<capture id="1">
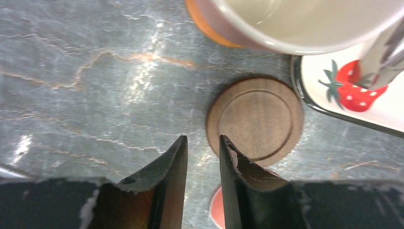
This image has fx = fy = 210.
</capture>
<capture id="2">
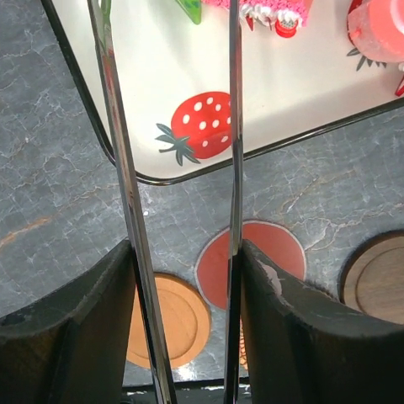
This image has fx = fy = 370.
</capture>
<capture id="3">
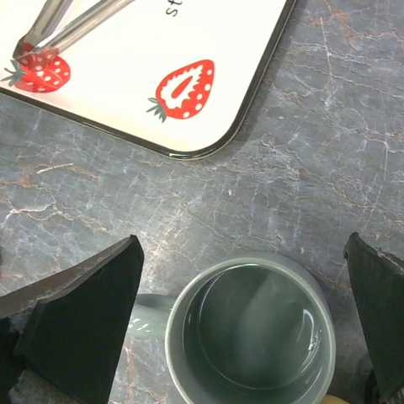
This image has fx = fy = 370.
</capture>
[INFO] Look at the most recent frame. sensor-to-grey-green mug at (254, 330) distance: 10.5 inches.
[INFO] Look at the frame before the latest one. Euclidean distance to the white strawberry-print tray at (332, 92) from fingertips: 6.7 inches.
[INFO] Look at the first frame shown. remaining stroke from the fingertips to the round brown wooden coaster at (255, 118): 1.5 inches.
